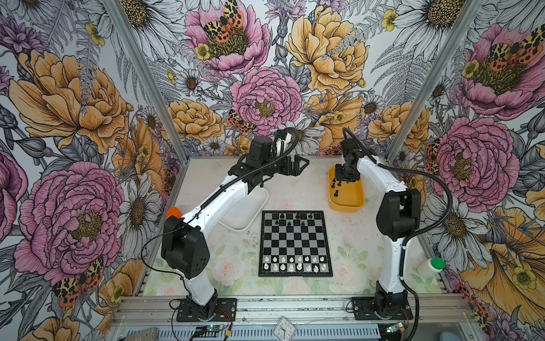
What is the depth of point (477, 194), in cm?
73.7
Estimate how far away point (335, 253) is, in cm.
88.8
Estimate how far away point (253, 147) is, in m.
0.619
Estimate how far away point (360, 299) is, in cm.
76.6
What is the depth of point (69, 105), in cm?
58.9
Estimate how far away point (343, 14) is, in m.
0.780
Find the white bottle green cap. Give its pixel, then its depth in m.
(430, 268), 0.766 m
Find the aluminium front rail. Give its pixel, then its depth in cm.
(305, 311), 76.0 cm
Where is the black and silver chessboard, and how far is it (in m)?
(293, 243), 0.894 m
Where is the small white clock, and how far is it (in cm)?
(284, 330), 69.5 cm
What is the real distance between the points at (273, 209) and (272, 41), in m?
0.704
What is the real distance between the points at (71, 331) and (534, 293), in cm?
124.4
